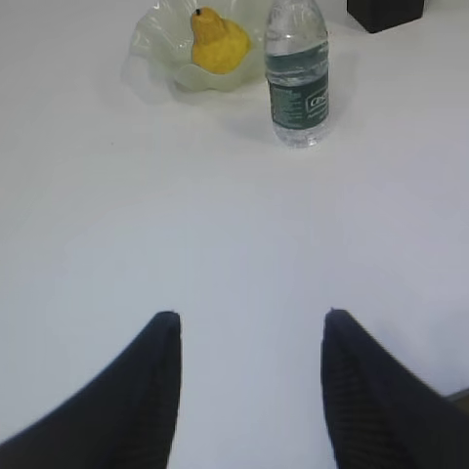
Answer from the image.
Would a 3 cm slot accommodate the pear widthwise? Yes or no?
no

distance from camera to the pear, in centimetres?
56 cm, roughly.

